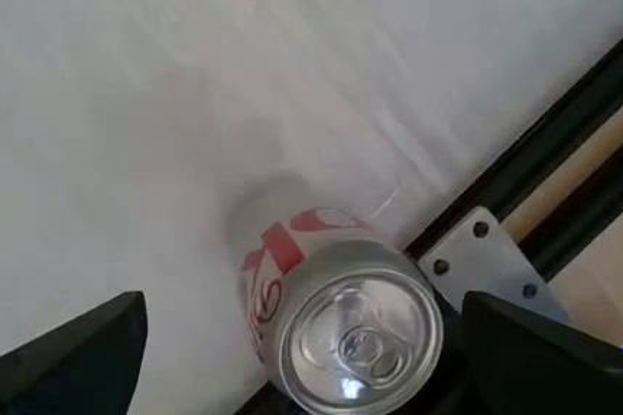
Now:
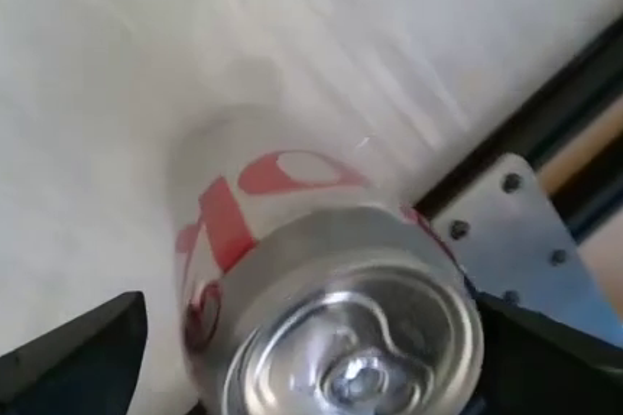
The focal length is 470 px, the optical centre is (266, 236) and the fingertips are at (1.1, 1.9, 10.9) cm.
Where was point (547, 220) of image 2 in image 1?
[515, 260]
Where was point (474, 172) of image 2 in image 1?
[450, 223]
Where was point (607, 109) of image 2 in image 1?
[563, 163]
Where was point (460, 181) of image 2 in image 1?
[439, 231]
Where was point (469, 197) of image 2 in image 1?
[447, 241]
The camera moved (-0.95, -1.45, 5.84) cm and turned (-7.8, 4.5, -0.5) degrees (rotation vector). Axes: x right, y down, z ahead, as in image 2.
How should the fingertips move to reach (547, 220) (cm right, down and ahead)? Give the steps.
Same point in image 1: (515, 260)
Lens distortion: small
Corrected for the turn = (515, 260) rotated by (7.8, -4.5, 0.5) degrees = (470, 198)
Shift in x = 470 - 547 = -77 px
Pixels from centre = 470 - 266 = 204 px
Depth = (focal length * move right - pixels from centre * move ahead) / shift = (470 * (-0.95) - 204 * 5.84) / (-77) = (-446.5 - 1191.36) / (-77) = -1637.86 / (-77) = 21.3 cm
Right of the camera ≈ 12.9 cm
Down from the camera ≈ -0.7 cm
From the fingertips = (right, down, depth) - fingertips = (12.9, -0.7, 21.3) - (1.1, 1.9, 10.9) = (11.8, -2.6, 10.4) cm
Between the fingers? no
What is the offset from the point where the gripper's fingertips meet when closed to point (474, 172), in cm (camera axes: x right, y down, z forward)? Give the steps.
Same point in image 1: (450, 223)
Lens distortion: small
Corrected for the turn = (450, 223) rotated by (7.8, -4.5, 0.5) degrees = (411, 161)
Shift in x = 411 - 474 = -63 px
Pixels from centre = 411 - 266 = 145 px
Depth = (focal length * move right - pixels from centre * move ahead) / shift = (470 * (-0.95) - 145 * 5.84) / (-63) = (-446.5 - 846.8) / (-63) = -1293.3 / (-63) = 20.5 cm
Right of the camera = (x - centre x) * depth / focal length = (474 - 266) * 20.5 / 470 = 9.1 cm
Down from the camera = (y - centre y) * depth / focal length = (172 - 236) * 20.5 / 470 = -2.8 cm
From the fingertips = (right, down, depth) - fingertips = (9.1, -2.8, 20.5) - (1.1, 1.9, 10.9) = (8.0, -4.7, 9.6) cm
Between the fingers? no
